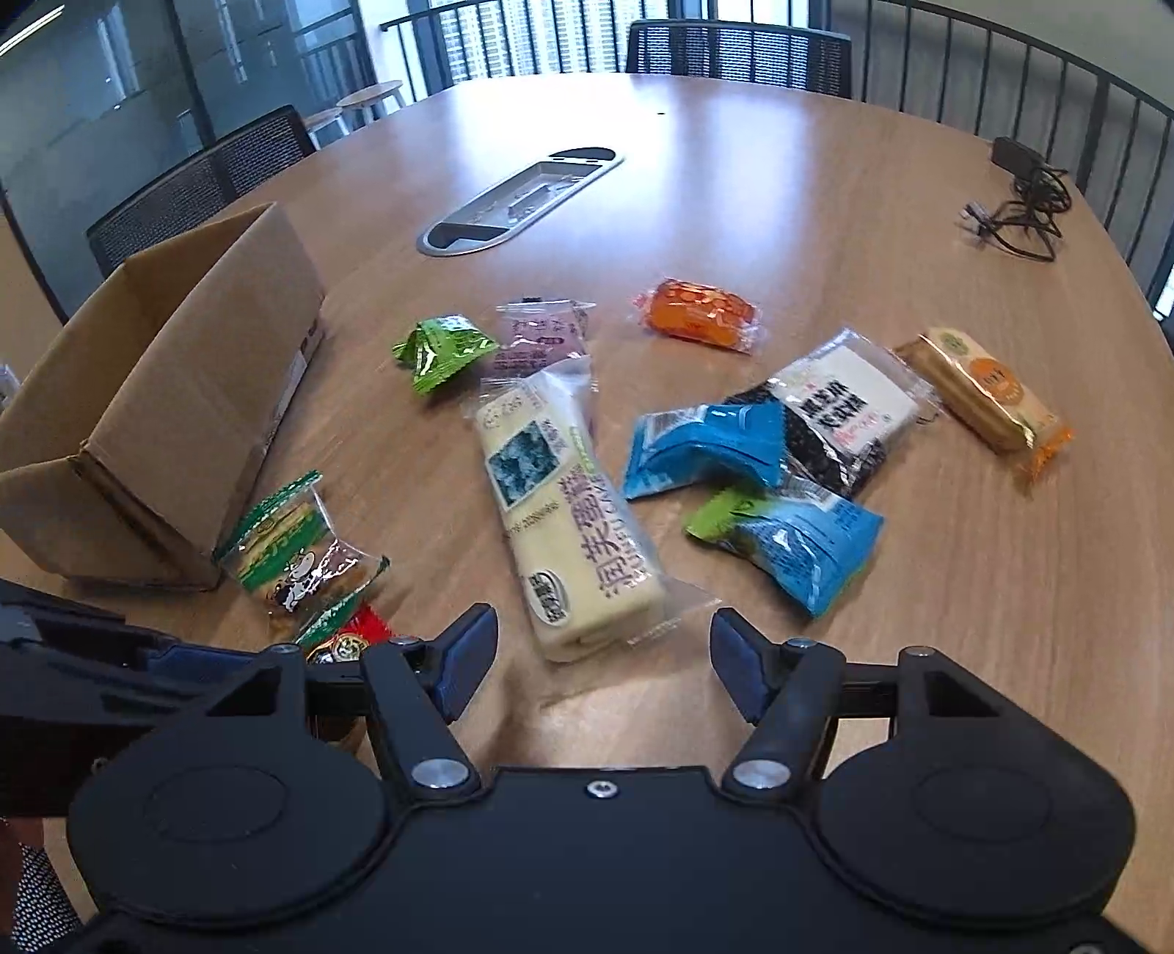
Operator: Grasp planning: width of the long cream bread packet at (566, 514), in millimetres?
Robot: approximately 42 millimetres
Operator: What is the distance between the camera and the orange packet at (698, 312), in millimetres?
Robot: approximately 267 millimetres
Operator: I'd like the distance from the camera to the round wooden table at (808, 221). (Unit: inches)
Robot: approximately 14.5 inches
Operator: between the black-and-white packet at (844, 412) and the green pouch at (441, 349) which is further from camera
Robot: the green pouch
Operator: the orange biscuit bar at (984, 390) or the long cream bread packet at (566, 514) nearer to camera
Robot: the long cream bread packet
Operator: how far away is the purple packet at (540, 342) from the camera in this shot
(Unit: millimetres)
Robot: approximately 258 millimetres
